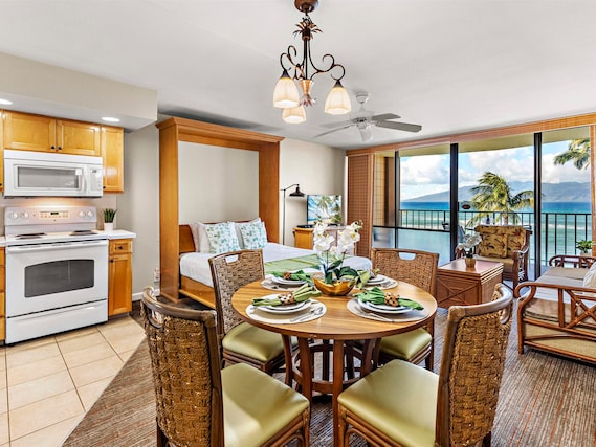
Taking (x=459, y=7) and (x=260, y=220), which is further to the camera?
(x=260, y=220)

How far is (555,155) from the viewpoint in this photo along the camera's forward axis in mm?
5633

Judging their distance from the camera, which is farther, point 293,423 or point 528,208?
point 528,208

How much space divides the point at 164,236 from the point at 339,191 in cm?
409

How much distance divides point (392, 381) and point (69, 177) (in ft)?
12.1

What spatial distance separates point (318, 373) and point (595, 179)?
4.64m

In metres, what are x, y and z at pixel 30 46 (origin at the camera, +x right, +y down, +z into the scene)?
(-2.10, -1.39, 2.59)

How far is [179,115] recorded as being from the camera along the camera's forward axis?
4.61 m

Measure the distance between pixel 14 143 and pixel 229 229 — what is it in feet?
7.91

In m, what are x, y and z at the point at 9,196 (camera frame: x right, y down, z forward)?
(-2.79, -0.26, 3.18)

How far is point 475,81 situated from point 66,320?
4.71m

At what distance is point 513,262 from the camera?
4.58 metres

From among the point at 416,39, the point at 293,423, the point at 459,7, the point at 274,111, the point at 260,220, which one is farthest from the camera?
the point at 260,220

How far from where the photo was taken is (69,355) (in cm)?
285

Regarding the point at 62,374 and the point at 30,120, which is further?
the point at 30,120

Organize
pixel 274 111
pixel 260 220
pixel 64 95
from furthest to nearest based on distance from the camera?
1. pixel 260 220
2. pixel 274 111
3. pixel 64 95

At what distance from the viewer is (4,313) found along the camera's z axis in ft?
9.74

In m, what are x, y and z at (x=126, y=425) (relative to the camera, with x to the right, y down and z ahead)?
(-1.02, 1.20, 1.95)

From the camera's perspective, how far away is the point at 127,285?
147 inches

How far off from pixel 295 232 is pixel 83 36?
13.7 feet

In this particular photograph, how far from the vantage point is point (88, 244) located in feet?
11.1

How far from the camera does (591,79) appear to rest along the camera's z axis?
3.20 m

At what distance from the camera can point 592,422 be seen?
196 cm
